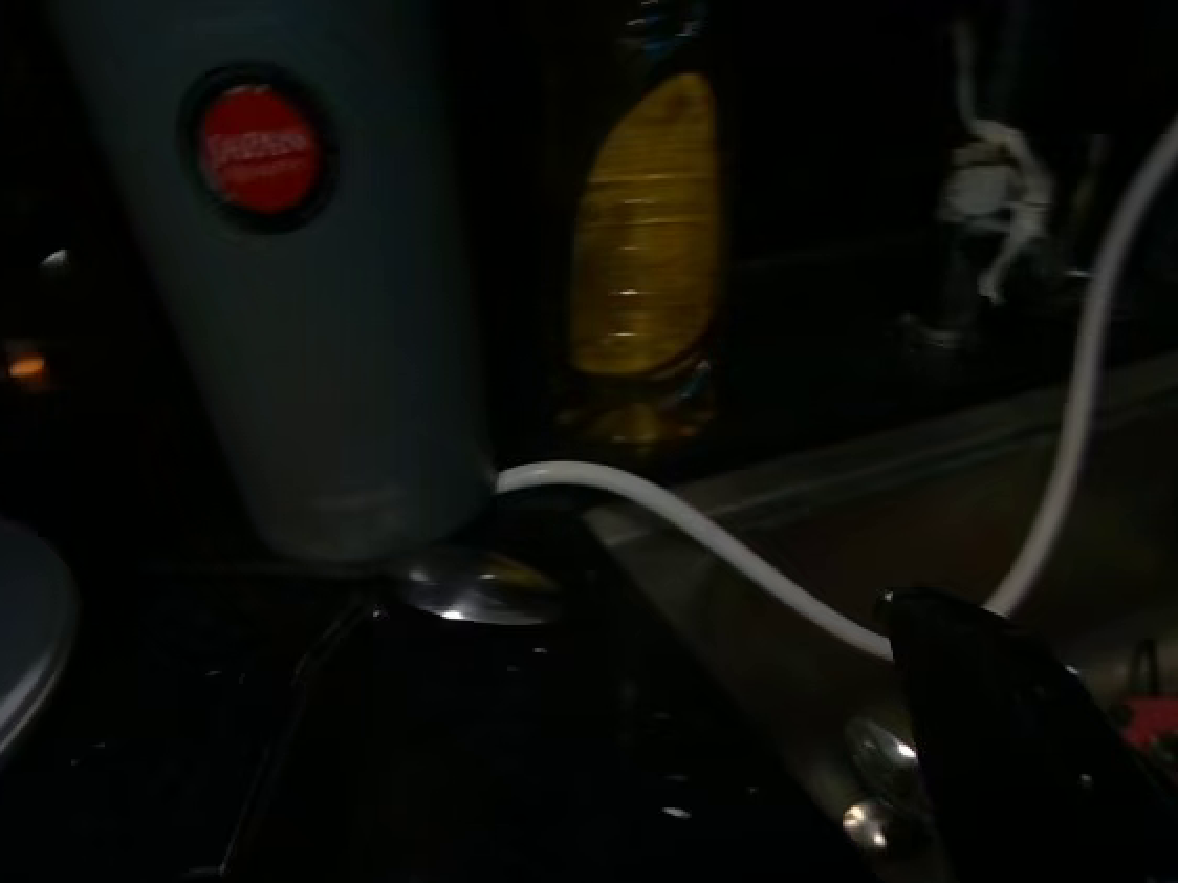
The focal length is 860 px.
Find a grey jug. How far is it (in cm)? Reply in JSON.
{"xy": [292, 271], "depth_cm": 26.9}
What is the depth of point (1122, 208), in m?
0.41
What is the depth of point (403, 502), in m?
0.33
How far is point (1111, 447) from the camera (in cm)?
47.3
